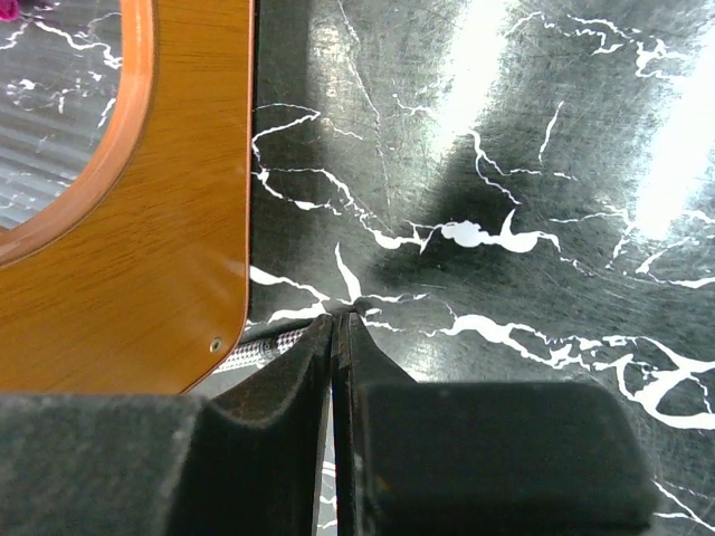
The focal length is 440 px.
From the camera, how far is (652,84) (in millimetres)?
106

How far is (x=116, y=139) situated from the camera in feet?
0.364

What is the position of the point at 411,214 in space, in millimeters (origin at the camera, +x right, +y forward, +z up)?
(17, 143, 19)

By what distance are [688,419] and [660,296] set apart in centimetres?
4.3

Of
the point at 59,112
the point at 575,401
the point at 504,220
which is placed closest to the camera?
the point at 575,401

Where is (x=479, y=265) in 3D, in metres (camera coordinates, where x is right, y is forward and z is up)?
(0.039, 0.141, 0.002)

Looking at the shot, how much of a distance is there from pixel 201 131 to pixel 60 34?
0.289 feet

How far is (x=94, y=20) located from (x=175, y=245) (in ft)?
0.310

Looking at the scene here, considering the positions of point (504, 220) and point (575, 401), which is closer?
point (575, 401)

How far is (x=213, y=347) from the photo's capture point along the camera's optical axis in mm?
174

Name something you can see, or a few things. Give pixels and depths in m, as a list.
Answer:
- orange wooden rack (122,279): 0.121 m

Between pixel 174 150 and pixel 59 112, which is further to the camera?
pixel 59 112

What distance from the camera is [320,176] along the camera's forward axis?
15.1cm

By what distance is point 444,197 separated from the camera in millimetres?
137

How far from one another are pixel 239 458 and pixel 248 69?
0.131m

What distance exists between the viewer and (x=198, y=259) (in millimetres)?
149

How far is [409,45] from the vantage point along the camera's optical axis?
124 millimetres

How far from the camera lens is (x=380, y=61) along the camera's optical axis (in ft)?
0.422
